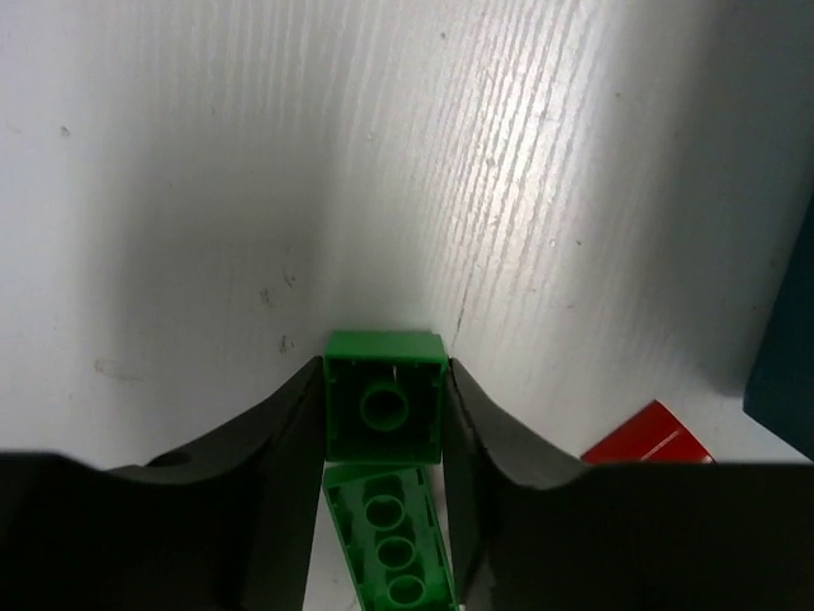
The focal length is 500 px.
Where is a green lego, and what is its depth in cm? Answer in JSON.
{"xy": [383, 374], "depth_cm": 13.5}
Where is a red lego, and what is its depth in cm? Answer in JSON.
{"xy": [654, 435], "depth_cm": 15.5}
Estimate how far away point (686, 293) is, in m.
0.150
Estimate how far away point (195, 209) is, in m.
0.136
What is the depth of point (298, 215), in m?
0.138
